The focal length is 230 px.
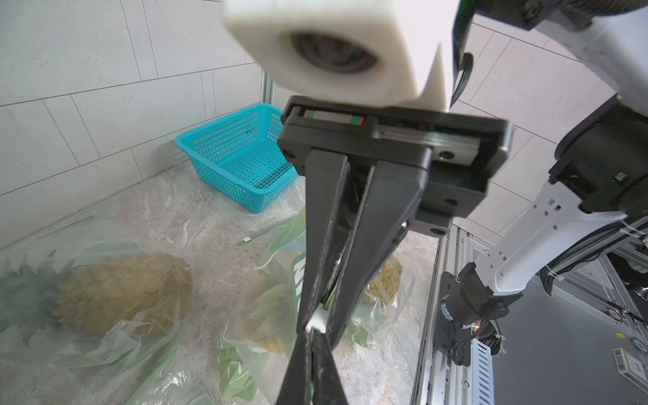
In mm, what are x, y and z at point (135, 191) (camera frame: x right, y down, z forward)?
(-405, -43, 509)

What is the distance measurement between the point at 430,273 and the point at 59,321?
668 mm

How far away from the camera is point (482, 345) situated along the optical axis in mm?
470

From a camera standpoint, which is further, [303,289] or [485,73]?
[485,73]

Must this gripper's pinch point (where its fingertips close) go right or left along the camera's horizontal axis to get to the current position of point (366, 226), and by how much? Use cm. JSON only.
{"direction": "right", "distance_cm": 2.3}

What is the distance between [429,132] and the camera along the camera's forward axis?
3.91 inches

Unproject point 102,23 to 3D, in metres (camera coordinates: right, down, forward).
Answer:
(-0.351, -0.293, 0.373)

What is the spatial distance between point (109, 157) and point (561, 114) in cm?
97.9

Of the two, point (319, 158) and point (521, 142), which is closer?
point (319, 158)

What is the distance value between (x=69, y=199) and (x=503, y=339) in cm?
93.7

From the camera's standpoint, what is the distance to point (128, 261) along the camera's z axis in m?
0.31

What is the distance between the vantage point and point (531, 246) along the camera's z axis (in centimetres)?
32.6

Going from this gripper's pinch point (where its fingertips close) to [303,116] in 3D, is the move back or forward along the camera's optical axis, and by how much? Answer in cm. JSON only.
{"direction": "forward", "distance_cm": 2.6}

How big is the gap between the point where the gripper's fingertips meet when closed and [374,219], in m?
0.05

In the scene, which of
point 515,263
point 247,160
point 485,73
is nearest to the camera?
point 515,263

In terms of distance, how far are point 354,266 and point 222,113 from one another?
70.4cm

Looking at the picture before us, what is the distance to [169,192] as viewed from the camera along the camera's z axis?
530 mm

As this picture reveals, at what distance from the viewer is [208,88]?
1.951ft

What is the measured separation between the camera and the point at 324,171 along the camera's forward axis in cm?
11.2

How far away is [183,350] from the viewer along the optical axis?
1.132 ft

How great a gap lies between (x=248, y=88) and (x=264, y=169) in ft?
0.84

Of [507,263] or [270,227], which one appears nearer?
[507,263]

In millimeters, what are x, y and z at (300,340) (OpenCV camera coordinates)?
(-6, 46, 86)

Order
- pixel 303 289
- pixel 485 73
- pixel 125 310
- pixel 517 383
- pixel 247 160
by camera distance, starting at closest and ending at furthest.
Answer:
pixel 303 289, pixel 125 310, pixel 517 383, pixel 485 73, pixel 247 160

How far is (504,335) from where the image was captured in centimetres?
49.7

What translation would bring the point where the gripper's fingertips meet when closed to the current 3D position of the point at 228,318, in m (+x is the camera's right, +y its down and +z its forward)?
(-0.148, 0.121, 0.293)

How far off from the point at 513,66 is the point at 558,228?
395 mm
